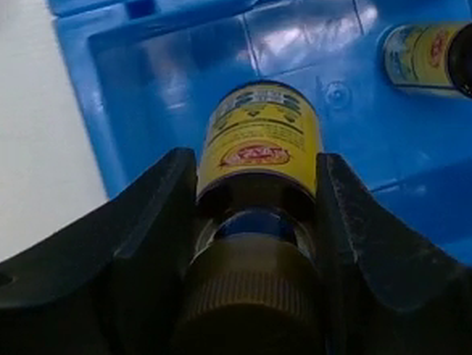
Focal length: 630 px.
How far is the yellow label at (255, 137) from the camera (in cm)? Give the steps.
Actual span ≈ 3.3 cm
Endpoints: (207, 137), (320, 139)
Apparent span = sqrt((320 - 207)^2 + (139 - 137)^2) = 113 px
Distance = focal length * actual span / apparent span = 630 * 3.3 / 113 = 18.4 cm
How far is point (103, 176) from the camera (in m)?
0.27
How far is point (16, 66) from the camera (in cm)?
36.4
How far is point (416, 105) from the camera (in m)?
0.39
